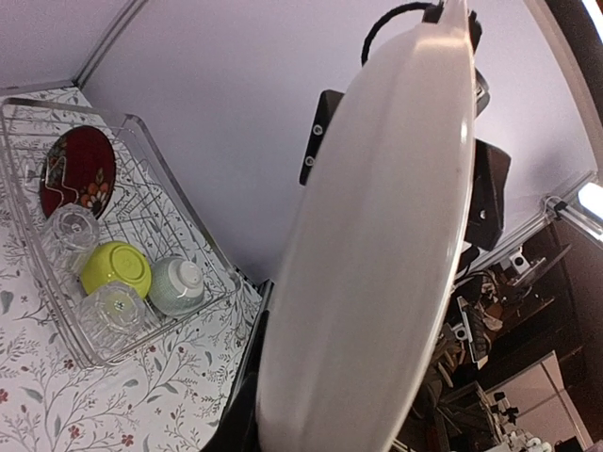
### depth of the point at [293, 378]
0.056 meters

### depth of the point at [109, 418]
0.307 meters

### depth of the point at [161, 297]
0.456 meters

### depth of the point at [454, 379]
3.119 meters

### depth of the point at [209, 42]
0.602 meters

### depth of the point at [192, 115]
0.667 meters

